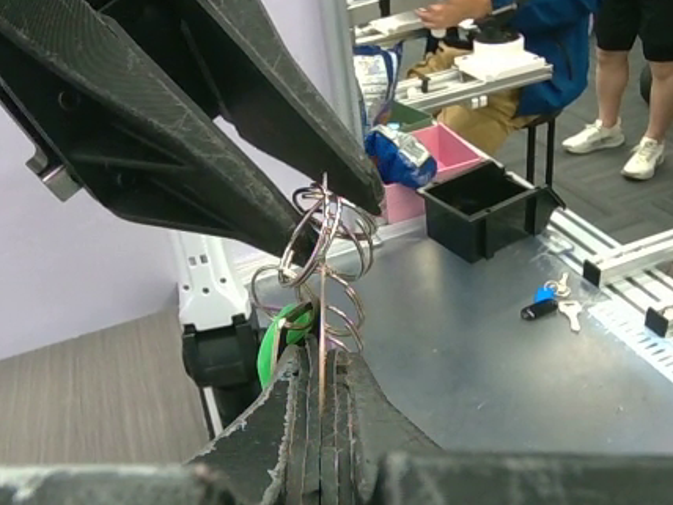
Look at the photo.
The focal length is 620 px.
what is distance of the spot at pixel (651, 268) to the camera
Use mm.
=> 798
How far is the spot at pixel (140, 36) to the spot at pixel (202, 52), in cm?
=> 1.8
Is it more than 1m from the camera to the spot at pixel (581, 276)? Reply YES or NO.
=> NO
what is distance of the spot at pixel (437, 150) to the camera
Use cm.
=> 107.9
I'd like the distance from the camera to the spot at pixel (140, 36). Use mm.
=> 175
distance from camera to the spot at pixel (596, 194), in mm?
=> 2539
